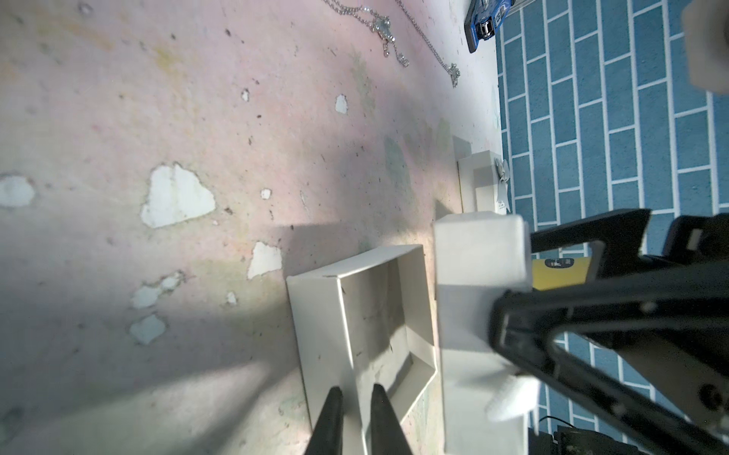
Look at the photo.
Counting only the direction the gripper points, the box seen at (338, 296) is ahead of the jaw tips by 0.01 m.
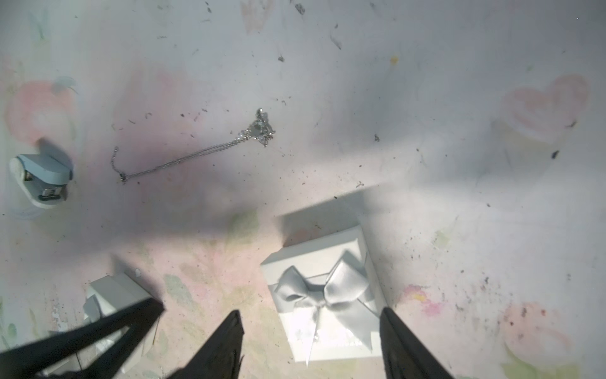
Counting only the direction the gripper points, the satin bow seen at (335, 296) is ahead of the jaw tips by 0.03 m.
